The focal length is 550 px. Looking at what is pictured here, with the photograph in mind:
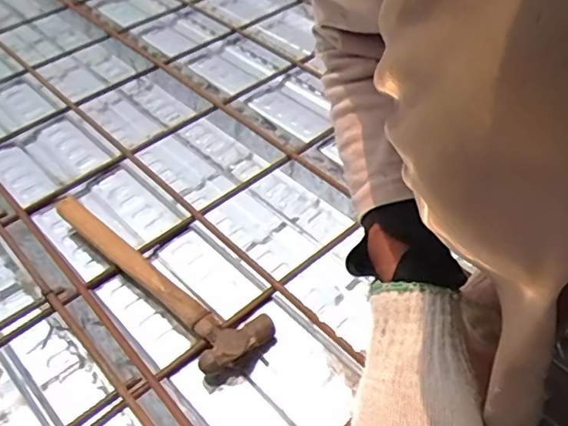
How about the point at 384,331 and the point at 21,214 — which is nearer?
the point at 384,331

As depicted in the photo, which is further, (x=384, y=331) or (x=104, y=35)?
(x=104, y=35)

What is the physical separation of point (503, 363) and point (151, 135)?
0.726 meters

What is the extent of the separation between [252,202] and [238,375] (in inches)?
11.20

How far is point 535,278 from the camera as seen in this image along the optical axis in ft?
0.508

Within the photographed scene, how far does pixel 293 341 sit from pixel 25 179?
42.8cm

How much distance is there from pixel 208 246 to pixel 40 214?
21.7 cm

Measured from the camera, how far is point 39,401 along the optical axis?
61.0 cm

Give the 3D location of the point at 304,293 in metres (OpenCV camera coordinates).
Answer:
(0.024, 0.095, 0.644)

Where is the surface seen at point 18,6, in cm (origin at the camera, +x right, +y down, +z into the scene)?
(-59.2, -46.0, 124.3)

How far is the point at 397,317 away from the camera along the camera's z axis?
0.319 metres

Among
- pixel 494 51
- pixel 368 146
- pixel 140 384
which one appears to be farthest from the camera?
pixel 140 384

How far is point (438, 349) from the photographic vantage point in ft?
0.999

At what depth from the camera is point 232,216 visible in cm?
73.5

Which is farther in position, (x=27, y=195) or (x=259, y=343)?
(x=27, y=195)

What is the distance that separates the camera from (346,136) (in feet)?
1.245

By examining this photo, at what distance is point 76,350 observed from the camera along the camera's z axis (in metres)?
0.612

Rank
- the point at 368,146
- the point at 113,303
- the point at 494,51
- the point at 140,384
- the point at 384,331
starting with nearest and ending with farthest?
the point at 494,51 → the point at 384,331 → the point at 368,146 → the point at 140,384 → the point at 113,303

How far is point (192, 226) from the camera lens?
0.648 m

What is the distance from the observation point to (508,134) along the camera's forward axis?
5.22 inches

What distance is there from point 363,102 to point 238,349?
0.266 metres

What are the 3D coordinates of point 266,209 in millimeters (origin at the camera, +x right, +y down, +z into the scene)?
(-23, -5, 744)

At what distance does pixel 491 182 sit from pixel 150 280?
48.0cm
